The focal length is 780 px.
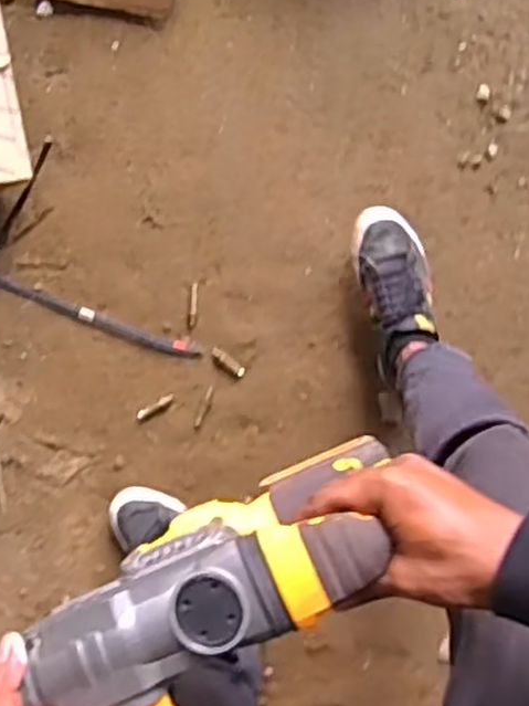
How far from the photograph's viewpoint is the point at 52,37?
1145 millimetres

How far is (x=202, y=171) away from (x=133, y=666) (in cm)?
84.5

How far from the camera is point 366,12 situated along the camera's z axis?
3.933 ft

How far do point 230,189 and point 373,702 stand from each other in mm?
838

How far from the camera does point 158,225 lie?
1183 mm

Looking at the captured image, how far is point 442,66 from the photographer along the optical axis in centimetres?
123.5

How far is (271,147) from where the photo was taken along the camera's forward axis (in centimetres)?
119.3

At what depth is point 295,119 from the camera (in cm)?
118.8

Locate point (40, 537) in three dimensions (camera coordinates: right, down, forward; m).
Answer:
(-0.368, 0.296, 1.271)

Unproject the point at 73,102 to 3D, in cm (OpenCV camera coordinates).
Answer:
(-29.9, -39.4, 116.4)

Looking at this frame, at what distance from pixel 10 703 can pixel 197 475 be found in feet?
2.546

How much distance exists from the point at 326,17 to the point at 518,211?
0.429 meters

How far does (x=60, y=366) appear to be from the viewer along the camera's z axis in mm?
1223

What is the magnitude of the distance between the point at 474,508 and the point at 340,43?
3.000 ft

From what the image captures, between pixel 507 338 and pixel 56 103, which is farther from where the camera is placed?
pixel 507 338

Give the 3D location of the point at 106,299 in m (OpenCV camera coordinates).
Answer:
(-0.253, -0.086, 1.220)

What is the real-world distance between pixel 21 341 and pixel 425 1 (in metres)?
0.834

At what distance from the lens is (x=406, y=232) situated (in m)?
1.185

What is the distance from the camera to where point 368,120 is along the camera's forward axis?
122.6cm
